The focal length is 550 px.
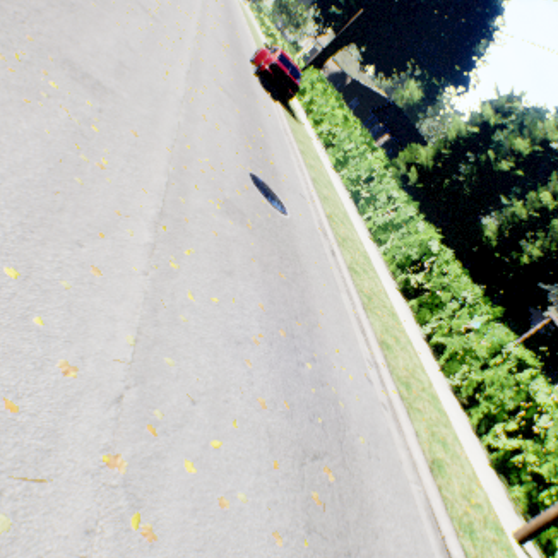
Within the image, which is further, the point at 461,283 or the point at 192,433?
the point at 461,283

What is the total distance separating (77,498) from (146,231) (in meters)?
3.16

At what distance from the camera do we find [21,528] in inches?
105

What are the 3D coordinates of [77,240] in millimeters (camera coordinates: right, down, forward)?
(-1606, -324, 4639)

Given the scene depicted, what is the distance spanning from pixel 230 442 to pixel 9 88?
3.99 meters

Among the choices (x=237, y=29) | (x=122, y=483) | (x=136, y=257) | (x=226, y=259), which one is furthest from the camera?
(x=237, y=29)

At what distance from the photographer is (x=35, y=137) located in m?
5.25

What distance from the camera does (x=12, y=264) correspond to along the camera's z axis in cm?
385

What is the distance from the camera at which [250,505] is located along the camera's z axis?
402cm

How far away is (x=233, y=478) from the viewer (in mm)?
4084

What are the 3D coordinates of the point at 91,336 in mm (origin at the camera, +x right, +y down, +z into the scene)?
(-1274, 388, 3959)

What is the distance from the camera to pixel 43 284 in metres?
3.95

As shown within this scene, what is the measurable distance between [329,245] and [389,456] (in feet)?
21.1

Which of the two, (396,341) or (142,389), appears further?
(396,341)

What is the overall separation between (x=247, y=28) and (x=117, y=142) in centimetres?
4215

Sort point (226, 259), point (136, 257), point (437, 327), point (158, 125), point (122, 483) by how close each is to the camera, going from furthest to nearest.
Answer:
point (437, 327)
point (158, 125)
point (226, 259)
point (136, 257)
point (122, 483)

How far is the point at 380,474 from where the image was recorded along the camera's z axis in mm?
6122

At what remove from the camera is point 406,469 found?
683 centimetres

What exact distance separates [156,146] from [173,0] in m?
14.5

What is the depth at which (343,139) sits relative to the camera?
80.5 feet

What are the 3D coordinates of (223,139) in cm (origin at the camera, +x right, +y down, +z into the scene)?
(-107, -283, 1114)

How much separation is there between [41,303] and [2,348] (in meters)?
0.55

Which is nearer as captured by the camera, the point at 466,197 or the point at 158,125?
the point at 158,125
